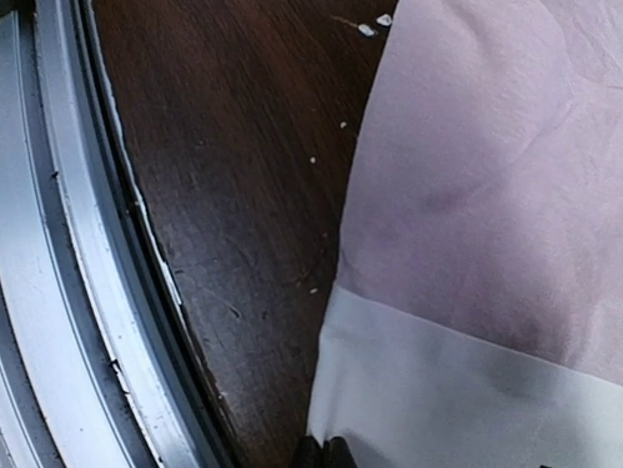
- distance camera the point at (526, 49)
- roughly 5 inches
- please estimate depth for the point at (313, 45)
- roughly 5 inches
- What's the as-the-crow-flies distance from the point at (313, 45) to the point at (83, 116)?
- roughly 3 inches
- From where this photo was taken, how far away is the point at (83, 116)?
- roughly 4 inches
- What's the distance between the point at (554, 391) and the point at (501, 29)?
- roughly 4 inches
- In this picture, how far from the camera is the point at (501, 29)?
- roughly 5 inches
